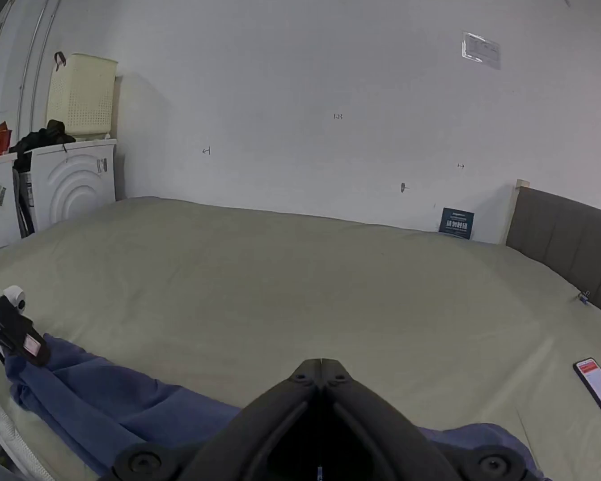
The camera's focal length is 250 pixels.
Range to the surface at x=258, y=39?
97.5 centimetres
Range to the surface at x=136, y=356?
28.3 centimetres
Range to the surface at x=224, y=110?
111.4 centimetres
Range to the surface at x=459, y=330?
38.5 centimetres
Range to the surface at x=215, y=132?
115.4 centimetres
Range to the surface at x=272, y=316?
41.0 centimetres
